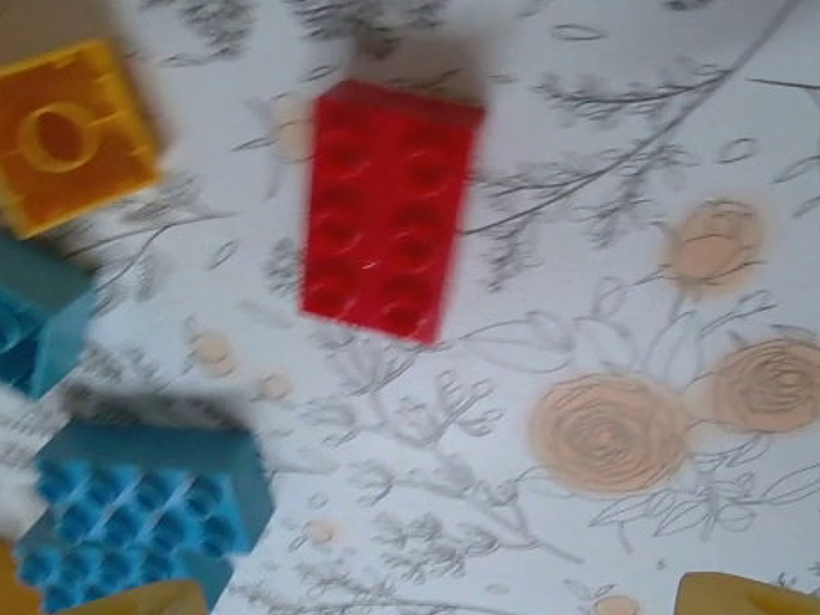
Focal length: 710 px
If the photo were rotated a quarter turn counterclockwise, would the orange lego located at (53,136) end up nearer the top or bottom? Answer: bottom
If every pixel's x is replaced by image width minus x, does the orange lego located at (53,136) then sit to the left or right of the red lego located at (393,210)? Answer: right
